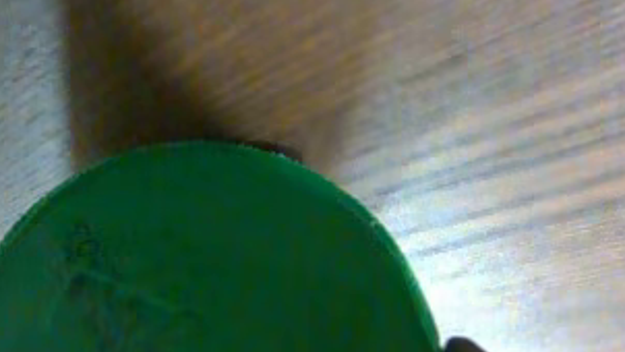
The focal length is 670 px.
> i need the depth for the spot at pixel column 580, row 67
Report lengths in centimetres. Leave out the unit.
9.7
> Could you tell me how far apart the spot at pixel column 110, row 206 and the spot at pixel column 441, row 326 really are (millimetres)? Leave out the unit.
107
